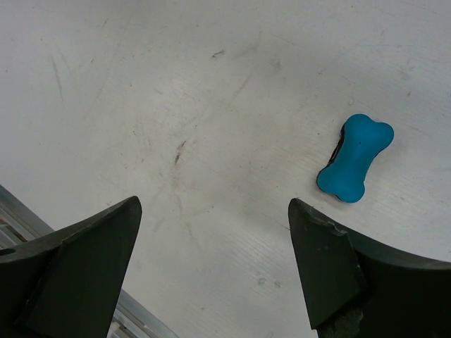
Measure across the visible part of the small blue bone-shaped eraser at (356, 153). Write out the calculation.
True size ≈ 6.9 cm
Opposite edges: (335, 196), (373, 120)
Size in pixels = √((373 − 335)² + (196 − 120)²) = 85 px
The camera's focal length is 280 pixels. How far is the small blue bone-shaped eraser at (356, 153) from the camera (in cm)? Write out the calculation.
Distance = focal length × true size ÷ size in pixels = 280 × 6.9 ÷ 85 = 22.7 cm
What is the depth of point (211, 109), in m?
0.288
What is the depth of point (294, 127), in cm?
26.3
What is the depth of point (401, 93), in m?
0.240
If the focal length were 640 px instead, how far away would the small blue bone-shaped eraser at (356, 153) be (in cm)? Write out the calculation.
Distance = focal length × true size ÷ size in pixels = 640 × 6.9 ÷ 85 = 52.0 cm
